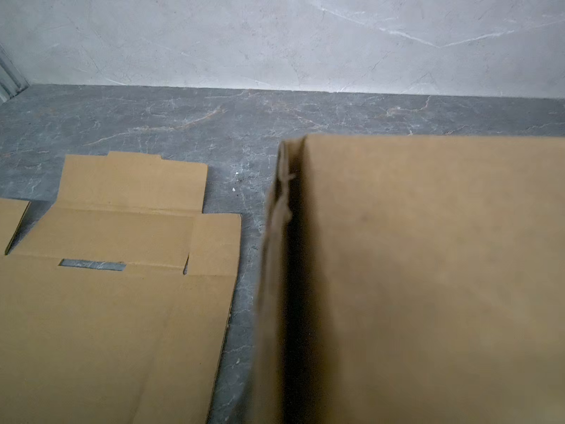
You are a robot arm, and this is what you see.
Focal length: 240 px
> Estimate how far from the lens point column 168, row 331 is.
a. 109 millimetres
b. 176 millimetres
b. 176 millimetres
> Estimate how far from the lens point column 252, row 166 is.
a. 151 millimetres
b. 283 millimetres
b. 283 millimetres
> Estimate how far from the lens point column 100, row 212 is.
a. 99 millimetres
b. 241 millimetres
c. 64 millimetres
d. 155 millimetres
b. 241 millimetres
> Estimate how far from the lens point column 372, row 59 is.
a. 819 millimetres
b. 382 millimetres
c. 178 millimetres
b. 382 millimetres
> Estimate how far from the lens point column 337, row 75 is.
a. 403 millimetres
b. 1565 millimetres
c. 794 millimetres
a. 403 millimetres
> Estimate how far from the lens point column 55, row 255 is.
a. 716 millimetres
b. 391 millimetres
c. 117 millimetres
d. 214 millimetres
d. 214 millimetres
